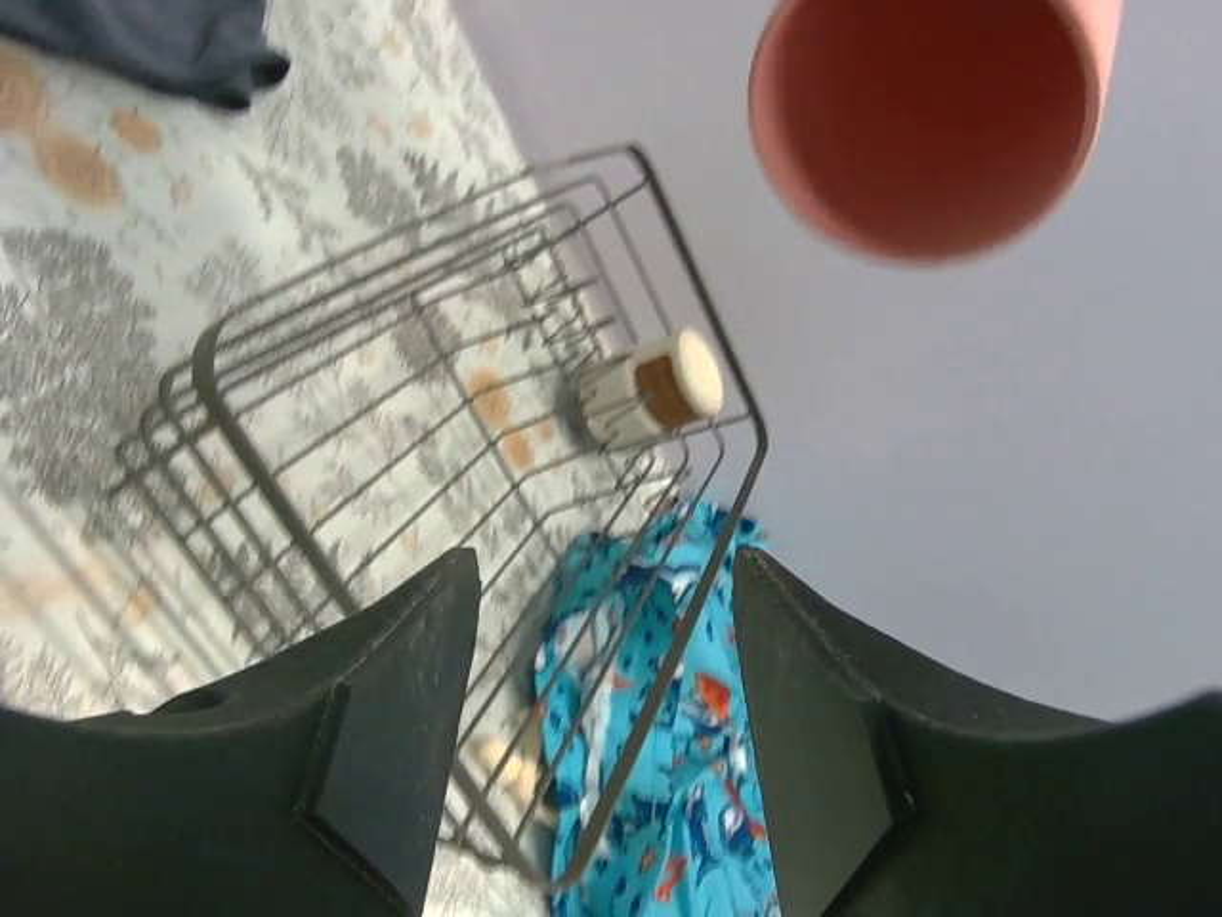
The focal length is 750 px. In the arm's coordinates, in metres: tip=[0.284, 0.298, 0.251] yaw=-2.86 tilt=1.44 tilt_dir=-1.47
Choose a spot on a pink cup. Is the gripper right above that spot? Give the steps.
Pink cup: at (923, 128)
Where the gripper would land: (87, 688)
Gap right in the image ≈ 0.044 m
Gap up in the image ≈ 0.119 m
Image right, in the arm's axes = (cos(yaw), sin(yaw)) = (cos(-2.86), sin(-2.86)) = (-0.961, -0.278)
Image up, in the arm's axes = (-sin(yaw), cos(yaw)) = (0.278, -0.961)
Move = gap right * image right + gap up * image up = 0.044 * (-0.961, -0.278) + 0.119 * (0.278, -0.961) = (-0.009, -0.127) m
New position = tip + move = (0.284, 0.298) + (-0.009, -0.127) = (0.275, 0.171) m
Length of the move = sqrt((-0.009)^2 + (-0.127)^2) = 0.127 m
Lined up (within 0.02 m)? 0.127 >= 0.02, so no
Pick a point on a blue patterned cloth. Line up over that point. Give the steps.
Blue patterned cloth: at (684, 851)
Where the gripper would land: (87, 688)
Gap right in the image ≈ 0.375 m
Gap up in the image ≈ -0.051 m
Image right, in the arm's axes = (cos(yaw), sin(yaw)) = (cos(-2.86), sin(-2.86)) = (-0.961, -0.278)
Image up, in the arm's axes = (-sin(yaw), cos(yaw)) = (0.278, -0.961)
Move = gap right * image right + gap up * image up = 0.375 * (-0.961, -0.278) + (-0.051) * (0.278, -0.961) = (-0.375, -0.055) m
New position = tip + move = (0.284, 0.298) + (-0.375, -0.055) = (-0.091, 0.243) m
Length of the move = sqrt((-0.375)^2 + (-0.055)^2) = 0.379 m
Lined up before moving (within 0.02 m)? 0.379 >= 0.02, so no
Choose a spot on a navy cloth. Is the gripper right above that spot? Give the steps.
Navy cloth: at (197, 48)
Where the gripper would land: (87, 688)
Gap right in the image ≈ -0.048 m (measured parallel to the ground, though from here the point appears right of the landing spot)
Gap up in the image ≈ 0.291 m
Image right, in the arm's axes = (cos(yaw), sin(yaw)) = (cos(-2.86), sin(-2.86)) = (-0.961, -0.278)
Image up, in the arm's axes = (-sin(yaw), cos(yaw)) = (0.278, -0.961)
Move = gap right * image right + gap up * image up = -0.048 * (-0.961, -0.278) + 0.291 * (0.278, -0.961) = (0.127, -0.266) m
New position = tip + move = (0.284, 0.298) + (0.127, -0.266) = (0.411, 0.032) m
Length of the move = sqrt(0.127^2 + (-0.266)^2) = 0.295 m
Lined up (within 0.02 m)? 0.295 >= 0.02, so no
